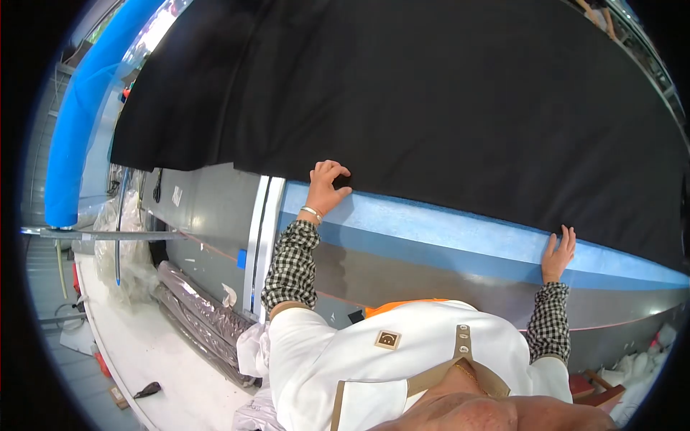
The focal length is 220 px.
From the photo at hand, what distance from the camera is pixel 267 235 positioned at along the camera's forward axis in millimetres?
585

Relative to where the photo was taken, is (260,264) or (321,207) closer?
(321,207)

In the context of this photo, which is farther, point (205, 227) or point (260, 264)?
point (205, 227)

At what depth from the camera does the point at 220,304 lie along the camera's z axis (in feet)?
4.761

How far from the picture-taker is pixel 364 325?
0.280 metres

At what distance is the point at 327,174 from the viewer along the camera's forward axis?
50.2 cm

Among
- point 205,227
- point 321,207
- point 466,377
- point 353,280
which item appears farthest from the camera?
point 205,227

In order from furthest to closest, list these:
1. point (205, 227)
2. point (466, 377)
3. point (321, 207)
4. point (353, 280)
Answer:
point (205, 227), point (353, 280), point (321, 207), point (466, 377)

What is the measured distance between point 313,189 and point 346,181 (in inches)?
3.65

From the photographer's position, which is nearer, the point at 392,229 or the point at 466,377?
the point at 466,377

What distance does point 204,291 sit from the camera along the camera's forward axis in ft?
5.302

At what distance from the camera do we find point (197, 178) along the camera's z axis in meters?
0.701

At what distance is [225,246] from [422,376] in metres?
0.693

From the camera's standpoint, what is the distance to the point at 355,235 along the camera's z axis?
55.6 cm

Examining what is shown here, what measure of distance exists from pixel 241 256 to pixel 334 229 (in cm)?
32.1

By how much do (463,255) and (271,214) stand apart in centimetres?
52.5

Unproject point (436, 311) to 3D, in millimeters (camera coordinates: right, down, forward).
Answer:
(113, 148, 294)

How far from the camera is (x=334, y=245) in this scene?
0.565 metres

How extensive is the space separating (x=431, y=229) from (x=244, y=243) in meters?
0.539

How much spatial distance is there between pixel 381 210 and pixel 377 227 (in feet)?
0.148

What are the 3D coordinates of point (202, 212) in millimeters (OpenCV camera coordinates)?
(-593, 0, 673)

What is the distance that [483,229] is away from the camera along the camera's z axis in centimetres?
48.2

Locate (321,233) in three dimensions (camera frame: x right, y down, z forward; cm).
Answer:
(-10.4, 5.5, 57.5)
